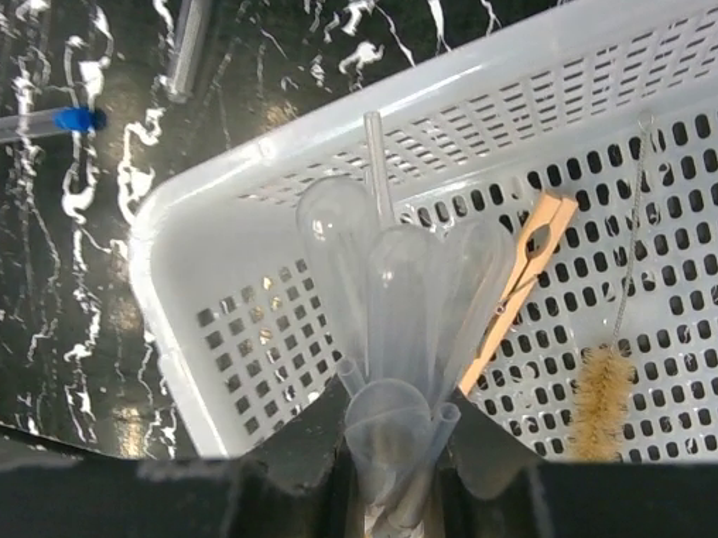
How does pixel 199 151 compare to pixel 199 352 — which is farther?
pixel 199 151

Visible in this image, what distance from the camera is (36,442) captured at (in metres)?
0.416

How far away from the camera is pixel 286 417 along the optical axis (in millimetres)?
97

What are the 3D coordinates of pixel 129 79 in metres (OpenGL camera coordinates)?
(-0.126, 0.104, -0.317)

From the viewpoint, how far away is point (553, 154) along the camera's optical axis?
25.5 centimetres

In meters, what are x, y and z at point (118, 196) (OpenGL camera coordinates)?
(-0.142, 0.042, -0.339)

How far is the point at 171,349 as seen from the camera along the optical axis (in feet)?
0.737

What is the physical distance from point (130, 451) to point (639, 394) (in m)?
0.333

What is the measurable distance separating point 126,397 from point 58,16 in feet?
0.766

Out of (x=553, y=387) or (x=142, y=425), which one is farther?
(x=142, y=425)

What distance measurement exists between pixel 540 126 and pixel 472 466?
0.190m

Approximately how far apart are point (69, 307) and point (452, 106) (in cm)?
30.1

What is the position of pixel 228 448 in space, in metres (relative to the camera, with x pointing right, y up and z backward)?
(-0.054, -0.075, -0.231)

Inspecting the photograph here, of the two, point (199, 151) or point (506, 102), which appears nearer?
point (506, 102)

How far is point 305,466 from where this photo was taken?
7.9cm

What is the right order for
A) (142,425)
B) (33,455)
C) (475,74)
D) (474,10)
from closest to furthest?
(475,74) < (474,10) < (142,425) < (33,455)

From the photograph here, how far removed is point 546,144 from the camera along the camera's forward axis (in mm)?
252

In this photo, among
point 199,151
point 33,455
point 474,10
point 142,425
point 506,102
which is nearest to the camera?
point 506,102

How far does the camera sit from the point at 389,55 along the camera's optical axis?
27.3 cm

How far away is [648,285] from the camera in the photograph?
0.261 m

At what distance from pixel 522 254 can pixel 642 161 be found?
0.067m

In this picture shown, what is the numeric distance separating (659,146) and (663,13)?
4.54 inches

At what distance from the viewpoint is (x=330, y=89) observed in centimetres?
28.6
